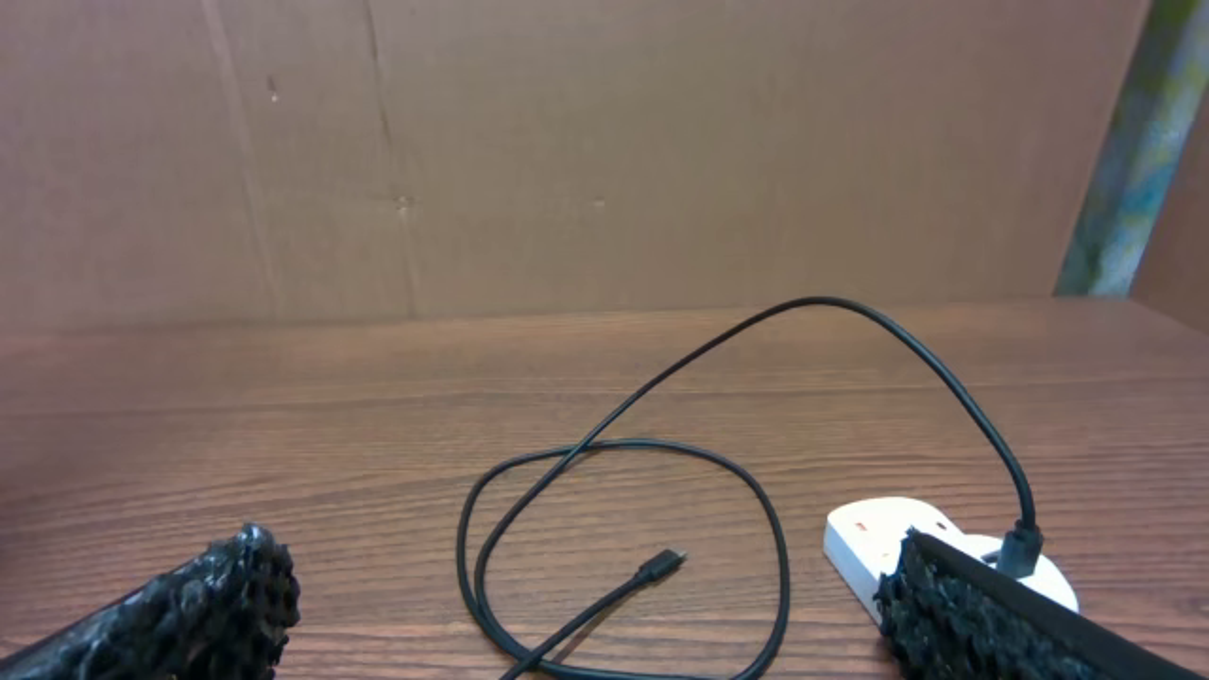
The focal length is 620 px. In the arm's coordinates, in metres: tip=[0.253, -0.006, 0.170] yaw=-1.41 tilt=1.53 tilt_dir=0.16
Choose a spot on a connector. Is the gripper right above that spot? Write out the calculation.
Connector: at (665, 563)
Where the gripper would land: below the picture
Error right in the picture ≈ 0.028 m
Error up in the picture ≈ 0.166 m
Picture right, in the arm's axes = (cos(yaw), sin(yaw)) = (cos(-1.41), sin(-1.41)) = (0.160, -0.987)
Picture up, in the arm's axes = (-sin(yaw), cos(yaw)) = (0.987, 0.160)
Move = error right * picture right + error up * picture up = 0.028 * (0.160, -0.987) + 0.166 * (0.987, 0.160) = (0.168, -0.001) m
New position = tip + move = (0.253, -0.006) + (0.168, -0.001) = (0.421, -0.007) m
Distance to move = sqrt(0.168^2 + (-0.001)^2) = 0.168 m
Lined up (within 0.02 m)? 0.168 >= 0.02, so no
